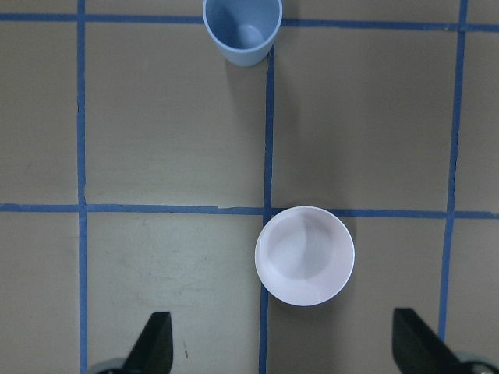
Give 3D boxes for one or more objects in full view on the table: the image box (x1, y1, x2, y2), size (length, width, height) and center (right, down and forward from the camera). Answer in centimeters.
- white plate: [255, 206, 355, 306], [12.0, 11.3, 4.1], [6.8, 8.5, 45.7] cm

